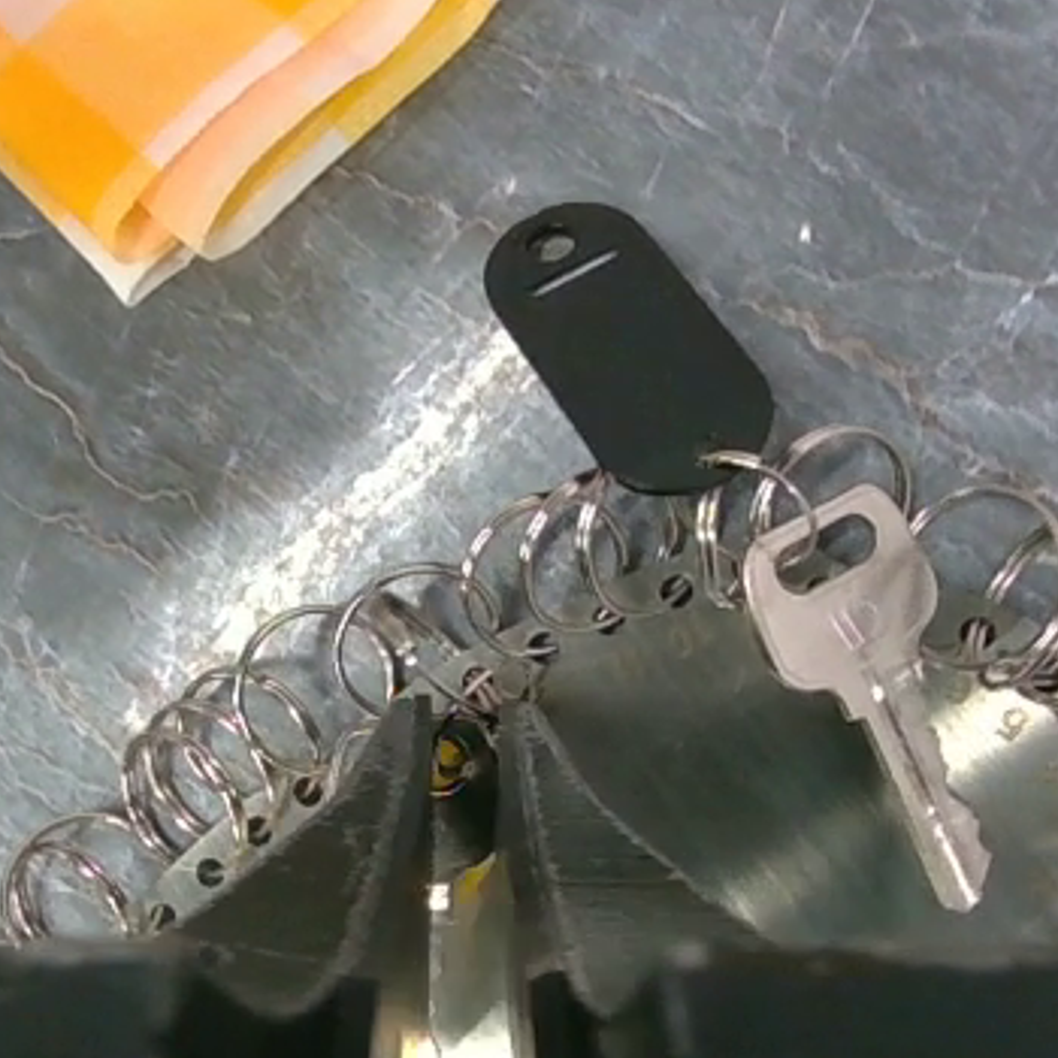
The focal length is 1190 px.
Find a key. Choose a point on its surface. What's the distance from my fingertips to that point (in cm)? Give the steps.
Where the fingertips would meet: at (469, 733), depth ≈ 14.9 cm
Key: at (841, 639), depth ≈ 14.1 cm
Ahead = object depth - fingertip depth = 14.1 - 14.9 = -0.8 cm
Right of the fingertips ≈ 4.4 cm
Down from the fingertips ≈ -1.2 cm
Total distance = sqrt(ahead^2 + right^2 + down^2) = sqrt((-0.8)^2 + 4.4^2 + (-1.2)^2) = 4.6 cm
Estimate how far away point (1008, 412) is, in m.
0.146
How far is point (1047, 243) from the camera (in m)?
0.144
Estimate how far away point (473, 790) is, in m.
0.143
